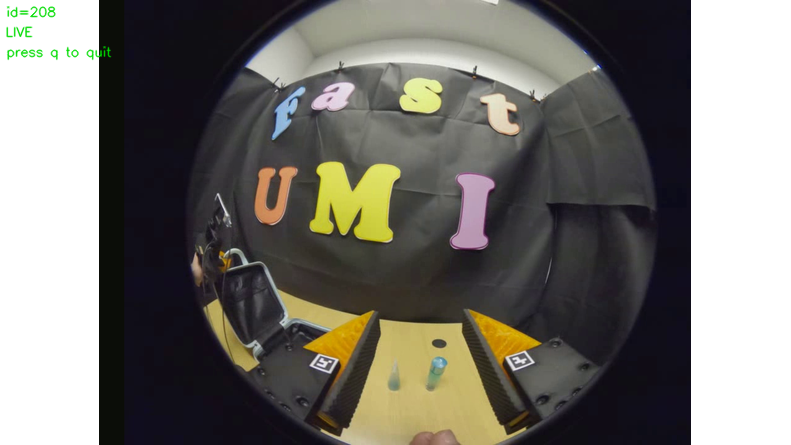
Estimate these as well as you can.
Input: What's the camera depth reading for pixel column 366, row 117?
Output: around 0.799m
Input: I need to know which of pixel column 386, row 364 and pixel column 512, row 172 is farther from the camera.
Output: pixel column 512, row 172
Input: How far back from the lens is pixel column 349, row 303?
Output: around 0.824m
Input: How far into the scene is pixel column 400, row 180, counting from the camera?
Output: around 0.790m
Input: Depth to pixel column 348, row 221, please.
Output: around 0.807m
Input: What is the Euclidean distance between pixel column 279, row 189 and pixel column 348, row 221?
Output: around 0.406m
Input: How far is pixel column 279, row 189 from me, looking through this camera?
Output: around 0.840m
